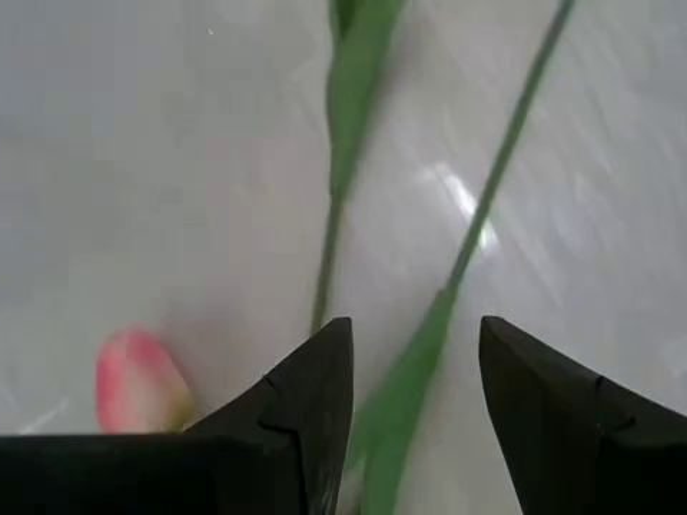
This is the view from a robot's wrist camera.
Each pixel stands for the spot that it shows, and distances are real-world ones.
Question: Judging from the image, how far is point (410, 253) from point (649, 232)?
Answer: In the real scene, point (410, 253) and point (649, 232) are separated by 96 millimeters, point to point.

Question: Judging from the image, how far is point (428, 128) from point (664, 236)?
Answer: In the real scene, point (428, 128) and point (664, 236) are separated by 105 millimeters, point to point.

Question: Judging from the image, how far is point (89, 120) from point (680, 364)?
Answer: In the real scene, point (89, 120) and point (680, 364) are separated by 276 millimeters, point to point.

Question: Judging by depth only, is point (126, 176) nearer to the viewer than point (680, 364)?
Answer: no

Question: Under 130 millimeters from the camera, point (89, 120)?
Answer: no

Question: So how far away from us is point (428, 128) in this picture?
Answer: In camera coordinates, point (428, 128) has a depth of 197 millimeters.

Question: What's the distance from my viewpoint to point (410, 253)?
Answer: The estimated depth of point (410, 253) from the camera is 192 millimeters.

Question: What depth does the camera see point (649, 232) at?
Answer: Along the camera's viewing axis, point (649, 232) is 178 millimeters out.

